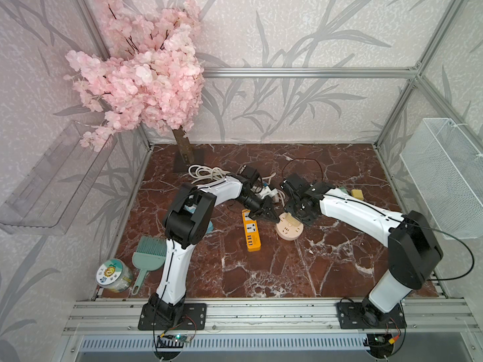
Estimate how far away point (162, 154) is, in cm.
118.8
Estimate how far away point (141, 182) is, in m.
1.096
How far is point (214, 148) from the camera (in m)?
1.213
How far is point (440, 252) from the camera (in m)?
0.483
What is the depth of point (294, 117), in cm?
116.3
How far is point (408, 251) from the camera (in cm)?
44.8
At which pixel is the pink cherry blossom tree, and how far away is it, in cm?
(150, 77), 59.2 cm
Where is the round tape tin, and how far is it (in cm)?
(115, 275), 75.3 cm
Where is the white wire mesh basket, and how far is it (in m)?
(464, 193), 0.631 m
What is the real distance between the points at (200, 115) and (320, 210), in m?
0.756
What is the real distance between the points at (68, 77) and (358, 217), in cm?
80.4
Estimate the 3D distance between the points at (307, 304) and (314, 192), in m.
0.408
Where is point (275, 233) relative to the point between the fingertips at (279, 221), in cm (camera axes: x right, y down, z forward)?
-1.1, 5.5, 3.3
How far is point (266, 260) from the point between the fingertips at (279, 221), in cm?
14.5
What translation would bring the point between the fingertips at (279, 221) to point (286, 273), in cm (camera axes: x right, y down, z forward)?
1.7, 16.8, -5.4
